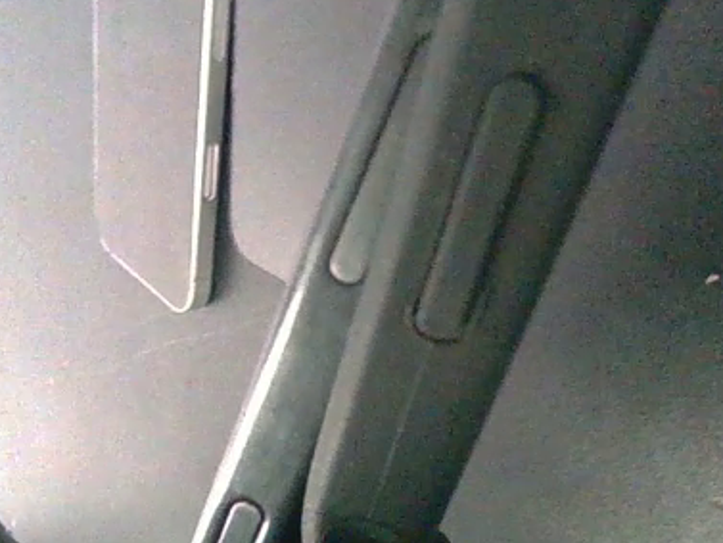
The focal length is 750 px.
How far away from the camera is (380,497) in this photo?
6.3 cm

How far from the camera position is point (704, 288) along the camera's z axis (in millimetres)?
127

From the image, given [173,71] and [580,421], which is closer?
[580,421]

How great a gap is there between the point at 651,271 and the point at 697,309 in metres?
0.01

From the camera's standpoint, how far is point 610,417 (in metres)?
0.14

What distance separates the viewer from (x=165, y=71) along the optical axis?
0.23 metres

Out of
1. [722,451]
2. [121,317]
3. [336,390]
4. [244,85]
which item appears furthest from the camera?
[121,317]

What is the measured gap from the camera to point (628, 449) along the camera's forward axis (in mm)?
142

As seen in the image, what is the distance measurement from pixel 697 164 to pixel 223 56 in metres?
0.13

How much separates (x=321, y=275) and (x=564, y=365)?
99 mm

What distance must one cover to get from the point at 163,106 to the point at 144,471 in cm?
15.7

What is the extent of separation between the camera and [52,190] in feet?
1.06

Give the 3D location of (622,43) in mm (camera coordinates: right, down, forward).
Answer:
(17, -15, 50)

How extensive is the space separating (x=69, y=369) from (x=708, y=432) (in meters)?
0.29

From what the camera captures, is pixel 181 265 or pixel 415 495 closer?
pixel 415 495

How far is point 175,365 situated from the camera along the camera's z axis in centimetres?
26.9

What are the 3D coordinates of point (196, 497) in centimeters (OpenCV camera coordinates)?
(-6.2, 8.5, 27.6)

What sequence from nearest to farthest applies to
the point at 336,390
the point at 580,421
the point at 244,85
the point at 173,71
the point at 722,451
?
1. the point at 336,390
2. the point at 722,451
3. the point at 580,421
4. the point at 244,85
5. the point at 173,71

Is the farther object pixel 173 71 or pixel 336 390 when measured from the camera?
pixel 173 71

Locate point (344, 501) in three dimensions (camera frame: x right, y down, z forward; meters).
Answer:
(-0.001, 0.020, 0.063)

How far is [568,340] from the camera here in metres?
0.15

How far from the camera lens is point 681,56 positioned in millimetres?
124

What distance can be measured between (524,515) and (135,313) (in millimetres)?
178
